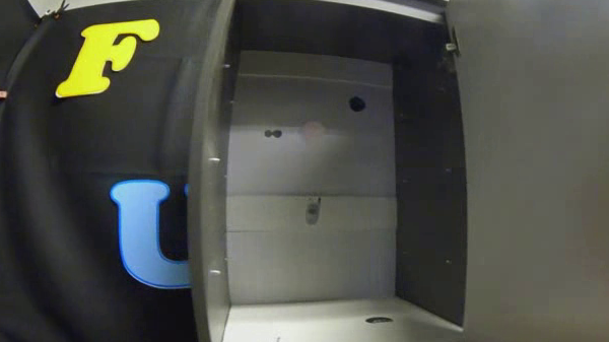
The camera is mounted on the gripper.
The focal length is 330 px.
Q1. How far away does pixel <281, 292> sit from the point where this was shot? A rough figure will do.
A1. 63 centimetres

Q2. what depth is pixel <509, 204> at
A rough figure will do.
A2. 34 centimetres

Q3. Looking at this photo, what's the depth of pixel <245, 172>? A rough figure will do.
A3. 67 centimetres

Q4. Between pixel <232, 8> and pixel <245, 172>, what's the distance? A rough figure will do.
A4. 37 centimetres

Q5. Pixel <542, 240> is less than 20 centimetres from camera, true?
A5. no

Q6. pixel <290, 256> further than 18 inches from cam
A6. yes

